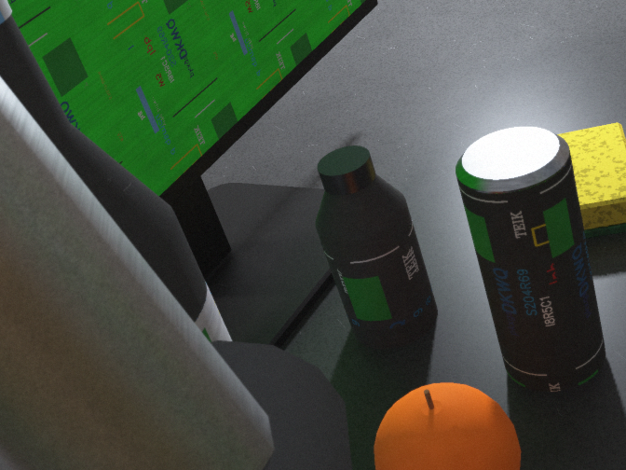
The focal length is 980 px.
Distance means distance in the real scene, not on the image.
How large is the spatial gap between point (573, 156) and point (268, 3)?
23.7 cm

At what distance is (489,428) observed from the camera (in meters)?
0.43

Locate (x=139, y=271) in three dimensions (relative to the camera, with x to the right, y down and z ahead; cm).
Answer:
(-4.2, 0.9, 23.6)

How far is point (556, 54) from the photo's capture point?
81.8 centimetres

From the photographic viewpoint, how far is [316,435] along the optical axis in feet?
0.92

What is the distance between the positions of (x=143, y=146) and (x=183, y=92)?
0.05 metres

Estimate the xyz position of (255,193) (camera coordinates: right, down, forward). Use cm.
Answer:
(-4.4, -3.2, 75.6)

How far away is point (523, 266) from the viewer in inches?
18.12

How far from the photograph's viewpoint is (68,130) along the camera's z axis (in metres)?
0.36

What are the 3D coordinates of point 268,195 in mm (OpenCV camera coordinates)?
(-34, -30, 747)

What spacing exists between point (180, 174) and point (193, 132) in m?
0.03

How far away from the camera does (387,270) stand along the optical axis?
1.790 feet

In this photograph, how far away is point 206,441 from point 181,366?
0.02 metres

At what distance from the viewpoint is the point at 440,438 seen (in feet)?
1.40

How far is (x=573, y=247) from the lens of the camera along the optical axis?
1.516ft

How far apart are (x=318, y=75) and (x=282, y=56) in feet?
0.73

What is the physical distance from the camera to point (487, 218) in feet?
1.49

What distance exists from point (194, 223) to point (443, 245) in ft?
0.55
